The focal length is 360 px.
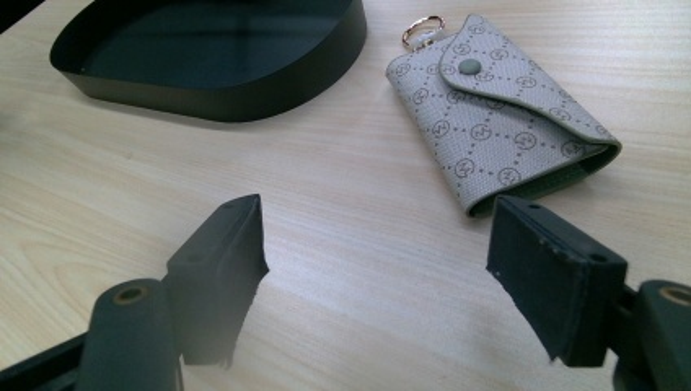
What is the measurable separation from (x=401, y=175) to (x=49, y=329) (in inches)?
7.77

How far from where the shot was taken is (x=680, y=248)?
13.0 centimetres

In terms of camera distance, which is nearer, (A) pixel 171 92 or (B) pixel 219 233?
(B) pixel 219 233

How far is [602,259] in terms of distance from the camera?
2.52 inches

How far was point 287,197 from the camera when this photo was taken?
0.621 ft

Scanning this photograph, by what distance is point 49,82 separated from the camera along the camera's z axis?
34.2 cm

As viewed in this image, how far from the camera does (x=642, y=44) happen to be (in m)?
0.185

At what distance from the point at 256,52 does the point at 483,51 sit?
0.171 meters

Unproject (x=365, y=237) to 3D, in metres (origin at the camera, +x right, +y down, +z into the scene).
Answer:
(0.010, 0.020, 0.166)

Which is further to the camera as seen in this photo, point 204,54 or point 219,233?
point 204,54

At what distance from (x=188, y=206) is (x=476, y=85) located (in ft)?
0.547

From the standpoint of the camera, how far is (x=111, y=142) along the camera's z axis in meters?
0.259

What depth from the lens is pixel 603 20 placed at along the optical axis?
0.201m

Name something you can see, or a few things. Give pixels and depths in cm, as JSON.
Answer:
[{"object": "patterned key pouch", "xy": [496, 105], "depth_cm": 15.7}]

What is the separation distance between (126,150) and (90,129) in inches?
2.22

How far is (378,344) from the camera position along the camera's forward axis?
0.139m

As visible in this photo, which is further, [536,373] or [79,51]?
[79,51]

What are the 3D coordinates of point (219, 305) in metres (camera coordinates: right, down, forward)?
(-0.025, 0.022, 0.070)
